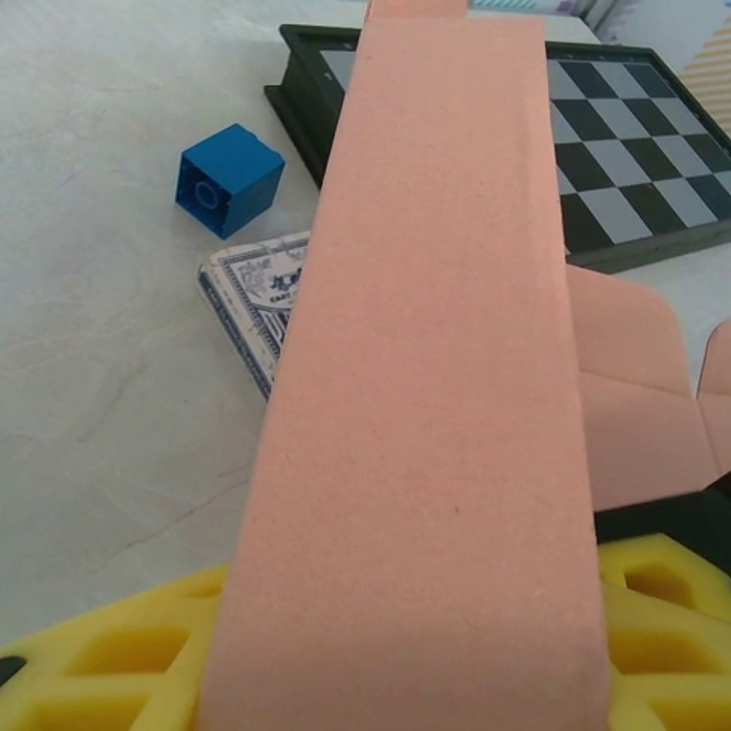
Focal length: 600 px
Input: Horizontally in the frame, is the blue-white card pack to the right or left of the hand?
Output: left
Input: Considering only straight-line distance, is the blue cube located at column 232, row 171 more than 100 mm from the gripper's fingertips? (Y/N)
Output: Y
